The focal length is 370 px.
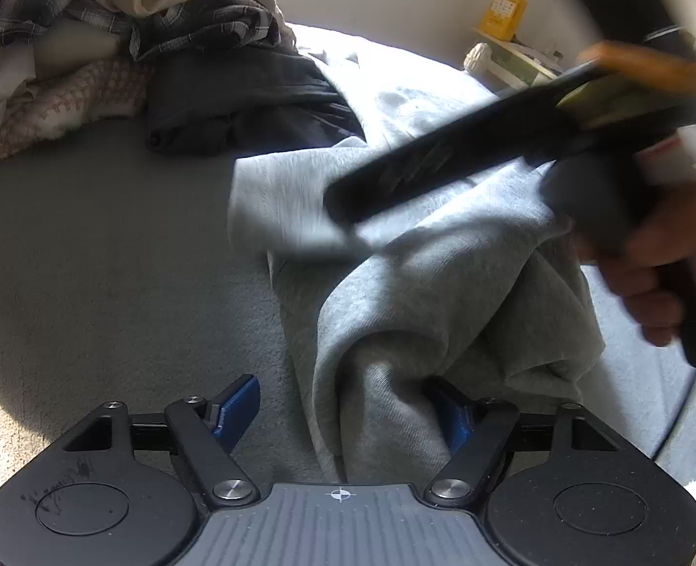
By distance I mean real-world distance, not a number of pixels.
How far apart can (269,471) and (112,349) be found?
10.2 centimetres

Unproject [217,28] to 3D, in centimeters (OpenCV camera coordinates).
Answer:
(-11.2, -22.5, 25.1)

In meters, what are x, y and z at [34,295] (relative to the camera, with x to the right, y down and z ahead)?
(-0.184, 0.005, 0.157)

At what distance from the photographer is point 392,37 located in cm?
144.2

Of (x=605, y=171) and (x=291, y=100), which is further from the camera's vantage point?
(x=291, y=100)

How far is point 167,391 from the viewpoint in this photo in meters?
0.16

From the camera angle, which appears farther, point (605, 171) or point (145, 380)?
point (145, 380)

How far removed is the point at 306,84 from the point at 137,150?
6.89 inches

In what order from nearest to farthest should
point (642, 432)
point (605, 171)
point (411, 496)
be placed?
point (411, 496) → point (605, 171) → point (642, 432)

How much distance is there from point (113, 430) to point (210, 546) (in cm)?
4.8

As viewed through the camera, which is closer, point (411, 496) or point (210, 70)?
point (411, 496)

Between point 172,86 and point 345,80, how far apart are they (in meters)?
0.20

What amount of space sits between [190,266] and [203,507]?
17.5 centimetres

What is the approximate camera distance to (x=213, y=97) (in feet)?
0.85

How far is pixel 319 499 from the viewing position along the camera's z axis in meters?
0.06

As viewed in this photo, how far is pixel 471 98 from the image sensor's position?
75.9cm

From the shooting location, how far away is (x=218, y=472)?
6.6 cm

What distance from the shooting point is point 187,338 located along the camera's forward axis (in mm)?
180

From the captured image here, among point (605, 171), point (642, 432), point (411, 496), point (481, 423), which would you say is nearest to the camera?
point (411, 496)

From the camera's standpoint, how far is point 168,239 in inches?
8.55

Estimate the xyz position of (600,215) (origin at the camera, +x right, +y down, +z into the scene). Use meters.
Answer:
(0.098, -0.027, 0.117)

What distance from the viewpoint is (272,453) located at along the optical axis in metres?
0.16

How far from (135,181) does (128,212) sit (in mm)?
38
